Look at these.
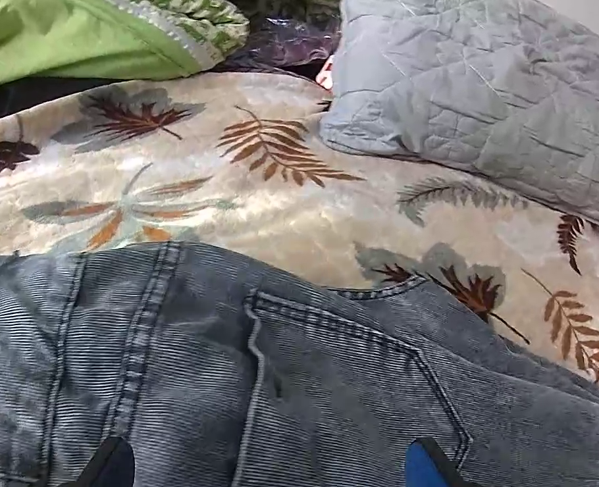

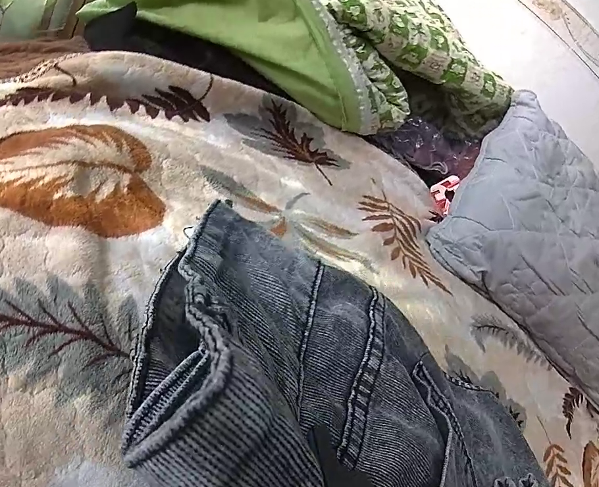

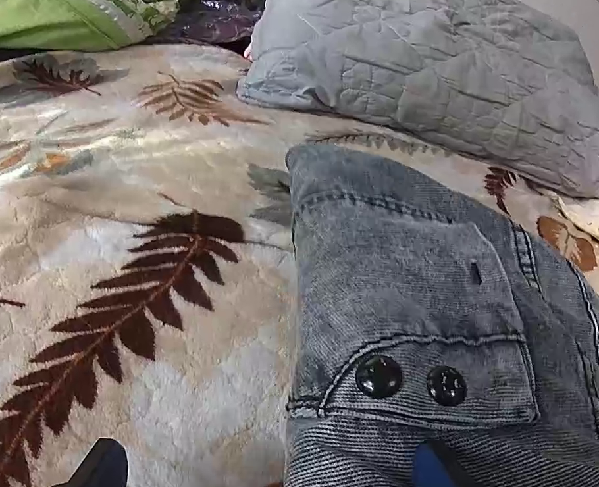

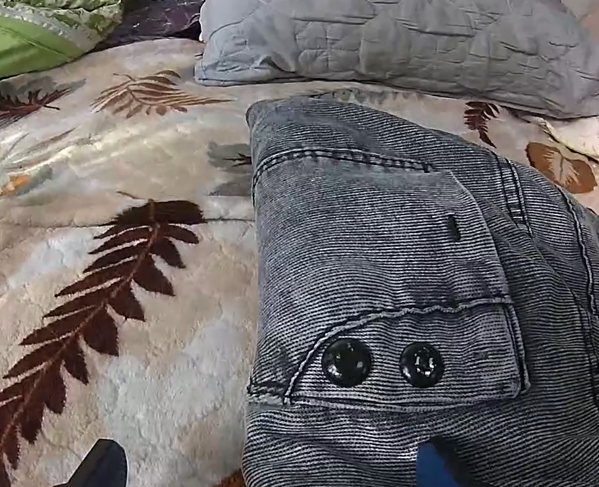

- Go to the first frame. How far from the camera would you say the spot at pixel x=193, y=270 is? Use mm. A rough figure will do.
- 196 mm.
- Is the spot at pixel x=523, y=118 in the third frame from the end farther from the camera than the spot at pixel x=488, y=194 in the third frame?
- Yes.
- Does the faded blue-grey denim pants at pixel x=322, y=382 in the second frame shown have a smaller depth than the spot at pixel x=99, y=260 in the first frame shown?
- Yes.
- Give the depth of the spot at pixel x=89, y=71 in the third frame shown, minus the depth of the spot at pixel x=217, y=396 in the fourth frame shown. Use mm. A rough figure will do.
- 291 mm.
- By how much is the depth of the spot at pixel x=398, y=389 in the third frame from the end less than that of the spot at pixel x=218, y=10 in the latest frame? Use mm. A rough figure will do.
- 260 mm.
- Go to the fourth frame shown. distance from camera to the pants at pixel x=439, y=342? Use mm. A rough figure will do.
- 111 mm.
